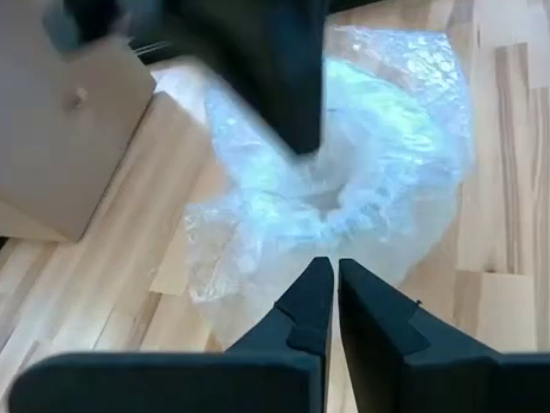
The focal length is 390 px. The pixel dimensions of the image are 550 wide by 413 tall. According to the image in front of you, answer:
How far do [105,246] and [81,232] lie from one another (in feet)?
0.175

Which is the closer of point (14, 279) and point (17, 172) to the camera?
point (17, 172)

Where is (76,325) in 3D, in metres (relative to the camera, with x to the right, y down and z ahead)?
(-0.196, 0.118, 0.394)

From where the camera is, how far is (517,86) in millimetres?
296

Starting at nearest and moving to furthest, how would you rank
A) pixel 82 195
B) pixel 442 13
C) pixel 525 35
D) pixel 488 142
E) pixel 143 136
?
pixel 488 142 → pixel 525 35 → pixel 442 13 → pixel 82 195 → pixel 143 136

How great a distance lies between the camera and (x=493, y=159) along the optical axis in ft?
0.895

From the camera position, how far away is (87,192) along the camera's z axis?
48.0 centimetres

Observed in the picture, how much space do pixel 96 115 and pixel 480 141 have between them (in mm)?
433

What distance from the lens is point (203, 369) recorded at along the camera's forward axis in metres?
0.034

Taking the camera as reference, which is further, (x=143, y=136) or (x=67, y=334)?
(x=143, y=136)

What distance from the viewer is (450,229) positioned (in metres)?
0.261

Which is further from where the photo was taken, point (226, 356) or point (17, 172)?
point (17, 172)

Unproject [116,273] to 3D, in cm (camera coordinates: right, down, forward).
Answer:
(-16.2, 6.9, 40.7)

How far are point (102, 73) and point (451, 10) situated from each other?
0.413 m

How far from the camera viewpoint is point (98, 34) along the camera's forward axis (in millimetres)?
172

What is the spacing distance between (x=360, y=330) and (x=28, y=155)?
44.1 centimetres

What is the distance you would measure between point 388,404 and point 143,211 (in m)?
0.416

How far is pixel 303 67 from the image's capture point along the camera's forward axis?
142mm

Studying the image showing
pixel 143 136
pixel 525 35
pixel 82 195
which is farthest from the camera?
pixel 143 136

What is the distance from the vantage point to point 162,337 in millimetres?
333

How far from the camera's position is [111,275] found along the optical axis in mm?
411

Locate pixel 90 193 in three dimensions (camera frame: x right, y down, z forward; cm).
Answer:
(-22.3, -1.5, 48.2)
